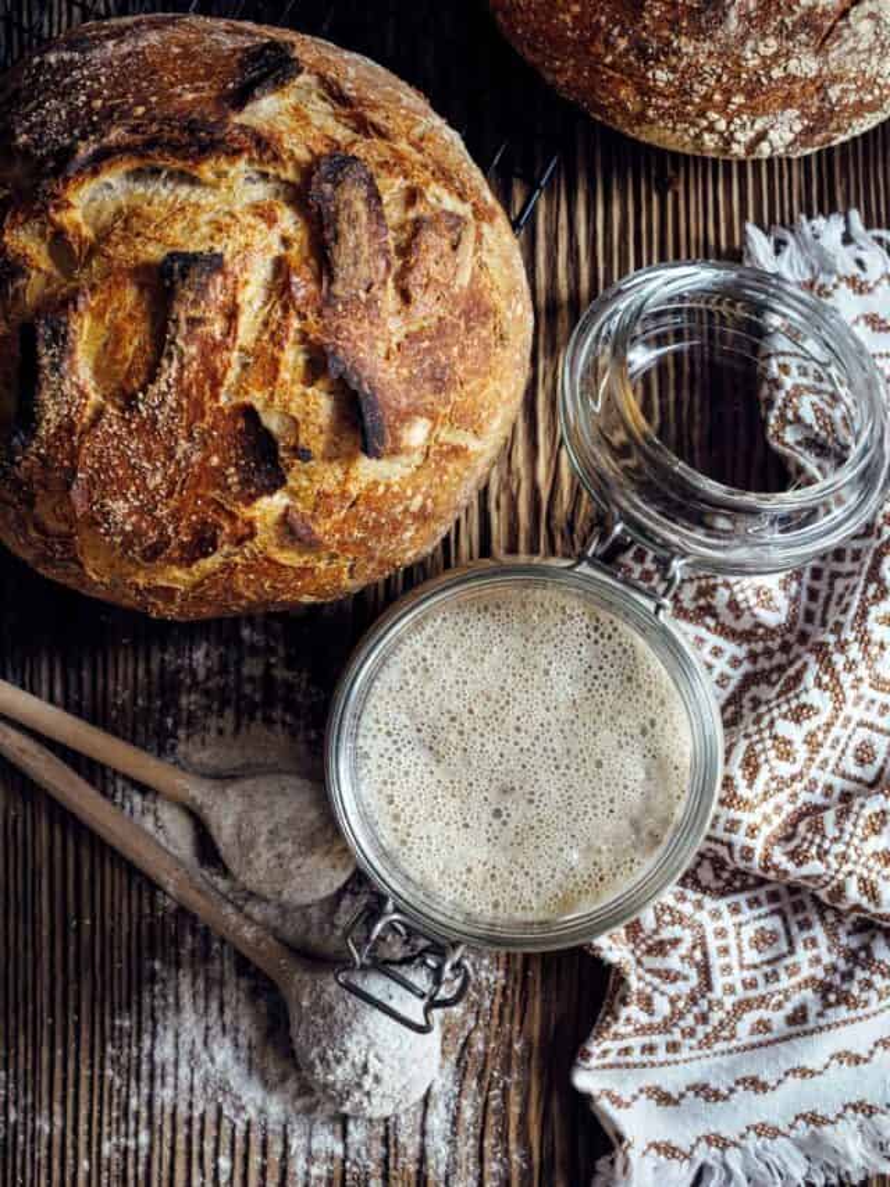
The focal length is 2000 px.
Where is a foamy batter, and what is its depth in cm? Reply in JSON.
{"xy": [523, 754], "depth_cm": 50.1}
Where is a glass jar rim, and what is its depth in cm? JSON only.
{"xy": [665, 856], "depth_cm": 50.1}
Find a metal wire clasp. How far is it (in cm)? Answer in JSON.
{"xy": [423, 960], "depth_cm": 51.4}
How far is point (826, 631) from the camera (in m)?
0.525
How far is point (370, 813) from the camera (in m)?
0.503
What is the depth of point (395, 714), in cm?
50.2
